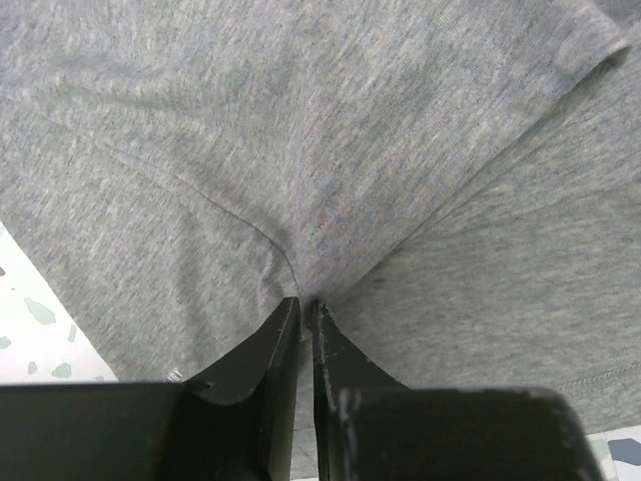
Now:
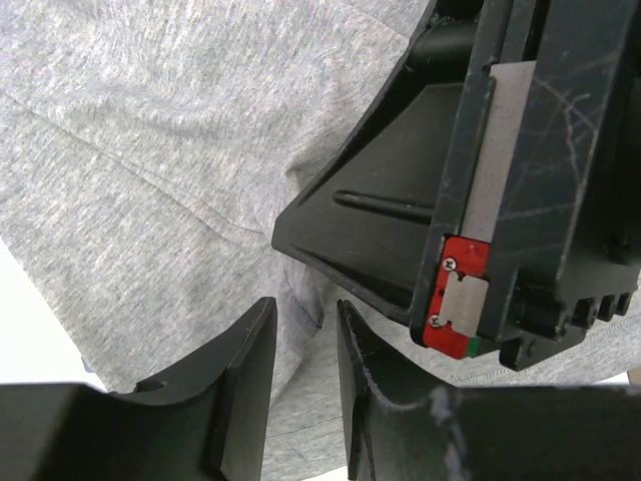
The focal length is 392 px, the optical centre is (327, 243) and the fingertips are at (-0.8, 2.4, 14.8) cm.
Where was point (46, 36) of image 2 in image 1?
[9, 9]
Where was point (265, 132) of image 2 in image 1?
[233, 98]
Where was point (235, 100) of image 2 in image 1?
[191, 62]
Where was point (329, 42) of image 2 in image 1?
out of view
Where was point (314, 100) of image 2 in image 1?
[285, 55]
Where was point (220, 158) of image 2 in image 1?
[197, 129]
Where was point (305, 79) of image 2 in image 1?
[275, 28]
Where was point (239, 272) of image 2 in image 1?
[226, 261]
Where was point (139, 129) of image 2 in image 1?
[107, 104]
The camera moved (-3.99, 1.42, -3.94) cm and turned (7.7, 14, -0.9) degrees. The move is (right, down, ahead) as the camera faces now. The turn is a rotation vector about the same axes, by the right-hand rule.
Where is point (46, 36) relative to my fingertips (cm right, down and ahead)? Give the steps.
Same point in image 1: (9, 9)
Lens distortion: small
Without the rotation = (9, 9) rotated by (-7.7, -14, 0.9) degrees = (-150, 18)
Disparity in x = -150 − 46 = -196 px
Pixels from centre = -150 − 327 = -477 px
Depth = (focal length × move right − pixels from centre × move ahead) / disparity = (392 × (-3.99) − (-477) × (-3.94)) / (-196) = (-1564.08 − 1879.38) / (-196) = -3443.46 / (-196) = 17.6 cm
Right of the camera ≈ -12.8 cm
Down from the camera ≈ -9.4 cm
From the fingertips = (right, down, depth) − fingertips = (-12.8, -9.4, 17.6) − (-0.8, 2.4, 14.8) = (-12.0, -11.8, 2.8) cm
Between the fingers? no
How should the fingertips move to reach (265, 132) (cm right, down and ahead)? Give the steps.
Same point in image 1: (233, 98)
Lens distortion: small
Without the rotation = (233, 98) rotated by (-7.7, -14, 0.9) degrees = (132, 143)
Disparity in x = 132 − 265 = -133 px
Pixels from centre = 132 − 327 = -195 px
Depth = (focal length × move right − pixels from centre × move ahead) / disparity = (392 × (-3.99) − (-195) × (-3.94)) / (-133) = (-1564.08 − 768.3) / (-133) = -2332.38 / (-133) = 17.5 cm
Right of the camera = (x − centre x) × depth / focal length = (265 − 327) × 17.5 / 392 = -2.8 cm
Down from the camera = (y − centre y) × depth / focal length = (132 − 243) × 17.5 / 392 = -5.0 cm
From the fingertips = (right, down, depth) − fingertips = (-2.8, -5.0, 17.5) − (-0.8, 2.4, 14.8) = (-2.0, -7.4, 2.7) cm
Between the fingers? no
